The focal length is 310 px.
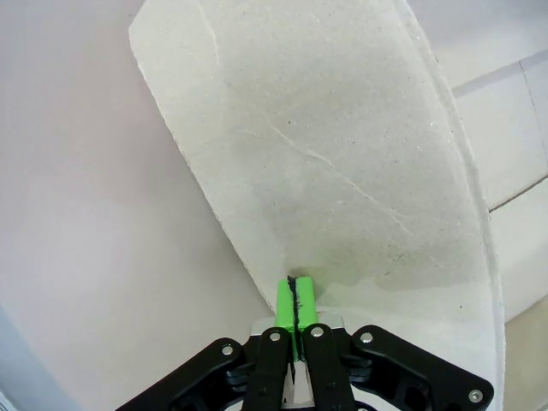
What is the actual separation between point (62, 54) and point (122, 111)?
82 millimetres

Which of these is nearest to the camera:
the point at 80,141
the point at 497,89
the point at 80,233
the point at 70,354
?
the point at 497,89

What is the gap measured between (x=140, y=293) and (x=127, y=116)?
0.144 m

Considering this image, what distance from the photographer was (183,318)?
242 millimetres

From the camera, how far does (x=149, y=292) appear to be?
0.781 ft

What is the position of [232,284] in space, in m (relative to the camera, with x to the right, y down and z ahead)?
(-0.030, 0.057, 0.228)

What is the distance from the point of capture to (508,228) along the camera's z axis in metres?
0.195

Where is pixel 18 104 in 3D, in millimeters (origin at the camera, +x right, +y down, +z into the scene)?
(-230, -95, 200)

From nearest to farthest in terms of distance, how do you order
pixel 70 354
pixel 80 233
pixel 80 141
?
pixel 80 141 → pixel 80 233 → pixel 70 354

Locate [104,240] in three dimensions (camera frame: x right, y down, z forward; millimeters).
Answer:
(-138, 25, 228)

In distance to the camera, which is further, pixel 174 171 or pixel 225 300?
pixel 225 300

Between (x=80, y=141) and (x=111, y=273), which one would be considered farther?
(x=111, y=273)

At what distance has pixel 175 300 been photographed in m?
0.238

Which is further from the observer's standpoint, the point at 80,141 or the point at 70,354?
the point at 70,354

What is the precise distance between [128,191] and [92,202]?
3.7cm

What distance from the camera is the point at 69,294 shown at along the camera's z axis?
251 millimetres

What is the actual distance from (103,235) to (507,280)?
34.5 centimetres

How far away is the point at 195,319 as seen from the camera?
241 millimetres

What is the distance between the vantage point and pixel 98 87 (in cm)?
19.3

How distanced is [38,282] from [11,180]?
0.109 m

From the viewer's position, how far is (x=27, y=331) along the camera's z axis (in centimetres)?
28.1

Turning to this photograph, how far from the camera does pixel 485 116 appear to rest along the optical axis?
0.575 feet

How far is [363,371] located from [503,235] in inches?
7.36
